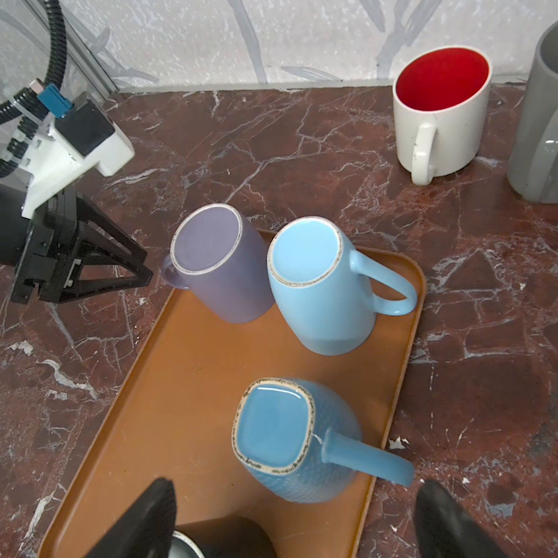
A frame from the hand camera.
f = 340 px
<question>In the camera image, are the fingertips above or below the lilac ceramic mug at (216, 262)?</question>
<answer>below</answer>
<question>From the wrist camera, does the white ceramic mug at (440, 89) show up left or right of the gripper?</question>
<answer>right</answer>
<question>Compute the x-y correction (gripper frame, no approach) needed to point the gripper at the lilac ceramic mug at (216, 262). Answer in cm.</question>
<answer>6.1 centimeters left; 2.1 centimeters down</answer>
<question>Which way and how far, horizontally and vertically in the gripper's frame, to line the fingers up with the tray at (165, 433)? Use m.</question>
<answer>0.120 meters left; 0.178 meters down</answer>
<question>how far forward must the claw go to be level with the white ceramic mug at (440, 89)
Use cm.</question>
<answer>34.4 centimeters</answer>
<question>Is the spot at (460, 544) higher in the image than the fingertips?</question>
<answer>no</answer>
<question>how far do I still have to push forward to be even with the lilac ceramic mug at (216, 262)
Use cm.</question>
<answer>21.9 centimeters</answer>
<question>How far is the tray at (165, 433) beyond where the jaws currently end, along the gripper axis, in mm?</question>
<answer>187 millimeters</answer>
